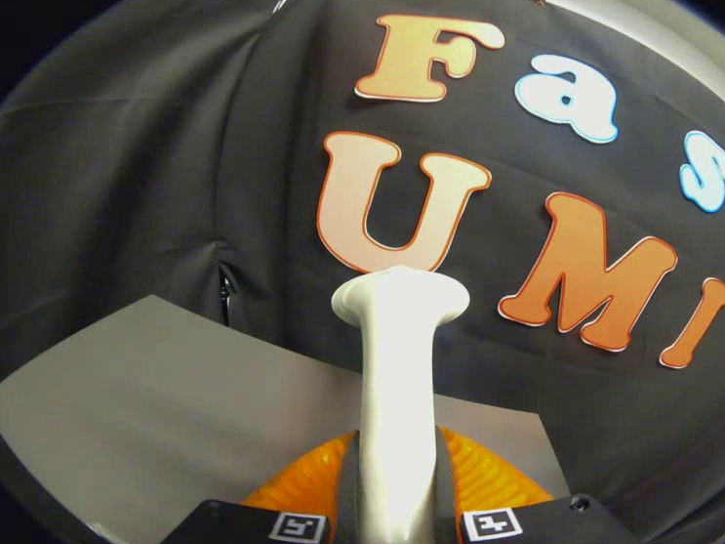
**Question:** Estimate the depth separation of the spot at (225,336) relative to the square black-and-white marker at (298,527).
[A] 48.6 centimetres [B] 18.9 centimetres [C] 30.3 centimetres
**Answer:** [C]

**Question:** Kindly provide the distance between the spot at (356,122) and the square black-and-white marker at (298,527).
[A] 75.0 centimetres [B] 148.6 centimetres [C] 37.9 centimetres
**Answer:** [A]

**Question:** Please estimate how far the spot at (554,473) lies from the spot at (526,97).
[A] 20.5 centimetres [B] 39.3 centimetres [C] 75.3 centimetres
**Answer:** [C]

